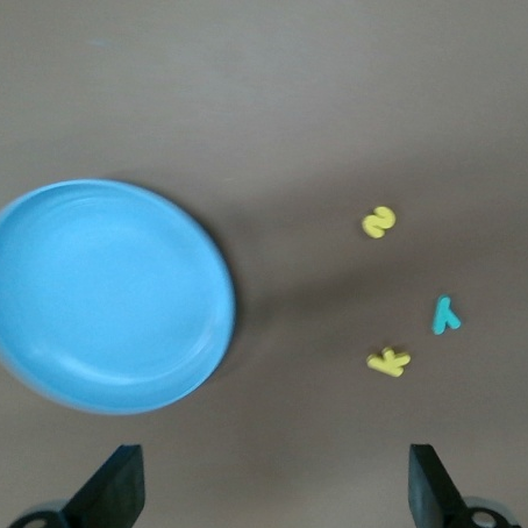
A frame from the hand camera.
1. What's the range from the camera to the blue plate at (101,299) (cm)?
~37.2 cm
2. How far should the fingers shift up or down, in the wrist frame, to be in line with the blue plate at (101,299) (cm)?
Up: 3.1 cm
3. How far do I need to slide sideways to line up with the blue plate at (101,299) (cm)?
Left: 15.9 cm
